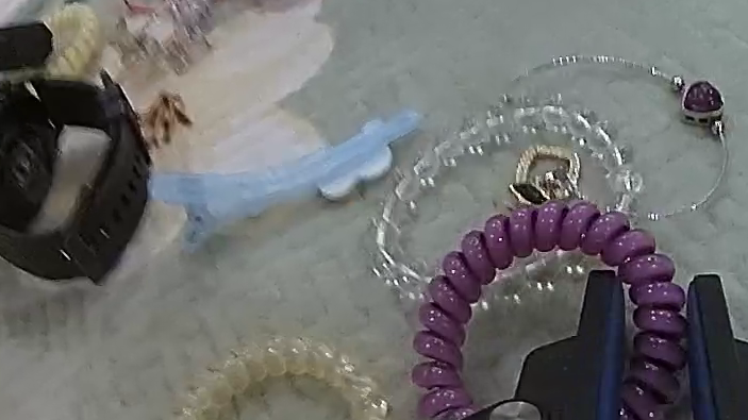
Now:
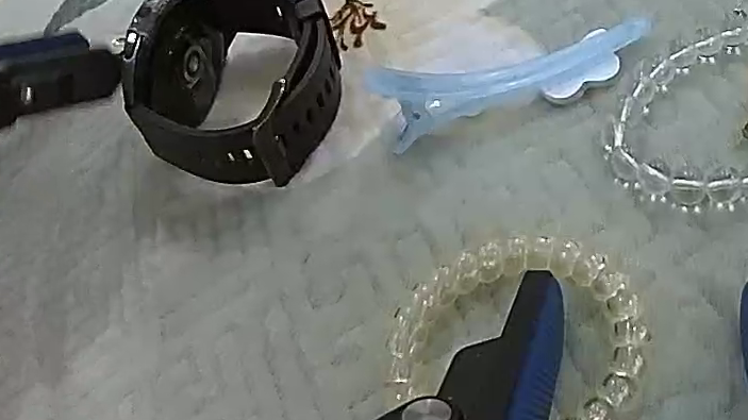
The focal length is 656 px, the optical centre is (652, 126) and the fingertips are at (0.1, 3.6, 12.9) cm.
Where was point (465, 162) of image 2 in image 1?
[246, 262]
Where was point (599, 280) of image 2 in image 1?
[348, 382]
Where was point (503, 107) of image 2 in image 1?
[283, 206]
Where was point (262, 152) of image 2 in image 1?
[74, 254]
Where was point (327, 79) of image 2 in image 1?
[130, 179]
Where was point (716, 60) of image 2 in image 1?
[483, 149]
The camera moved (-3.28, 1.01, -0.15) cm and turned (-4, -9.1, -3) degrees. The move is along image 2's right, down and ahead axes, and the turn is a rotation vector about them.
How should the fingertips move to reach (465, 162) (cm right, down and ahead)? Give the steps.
Match in image 1: (246, 262)
Lens distortion: too large to triangulate
Depth by eye ≈ 15.2 cm
Right of the camera ≈ -4.5 cm
Down from the camera ≈ 0.9 cm
Offset = (right, down, depth) − fingertips = (-4.5, 0.9, 15.2) − (0.1, 3.6, 12.9) = (-4.6, -2.7, 2.3) cm
Would closing now pinch that exact spot? no
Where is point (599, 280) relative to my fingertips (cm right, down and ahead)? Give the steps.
Match in image 1: (348, 382)
Lens distortion: too large to triangulate
Depth by eye ≈ 12.9 cm
Right of the camera = (x − centre x) × depth / focal length = (599 − 652) × 12.9 / 656 = -1.0 cm
Down from the camera = (y − centre y) × depth / focal length = (280 − 126) × 12.9 / 656 = 3.0 cm
Offset = (right, down, depth) − fingertips = (-1.0, 3.0, 12.9) − (0.1, 3.6, 12.9) = (-1.1, -0.6, 0.0) cm
Would closing now pinch that exact spot? yes
